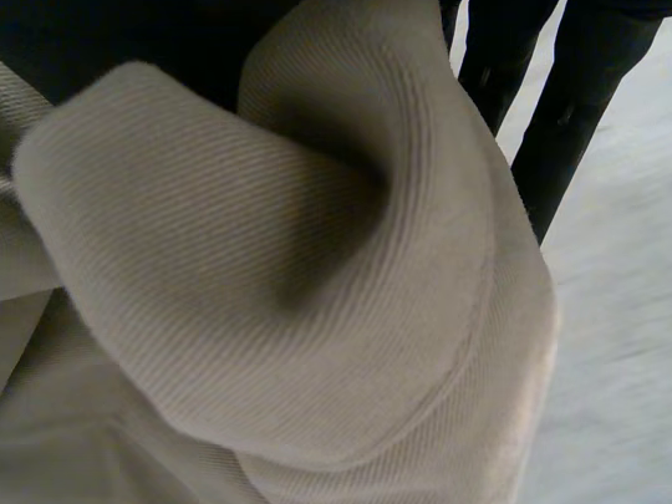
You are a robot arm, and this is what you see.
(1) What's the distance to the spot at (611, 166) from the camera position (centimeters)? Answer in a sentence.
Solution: In camera coordinates, the spot at (611, 166) has a depth of 54 cm.
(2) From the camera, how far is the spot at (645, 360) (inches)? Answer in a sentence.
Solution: Relative to the camera, the spot at (645, 360) sits at a depth of 19 in.
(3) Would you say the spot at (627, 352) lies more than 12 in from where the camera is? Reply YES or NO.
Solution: YES
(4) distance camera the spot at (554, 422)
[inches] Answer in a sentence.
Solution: From the viewpoint of this photo, the spot at (554, 422) is 19 in away.
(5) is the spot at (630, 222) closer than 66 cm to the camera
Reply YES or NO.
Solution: YES
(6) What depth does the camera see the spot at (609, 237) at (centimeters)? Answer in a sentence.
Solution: In this image, the depth of the spot at (609, 237) is roughly 52 cm.
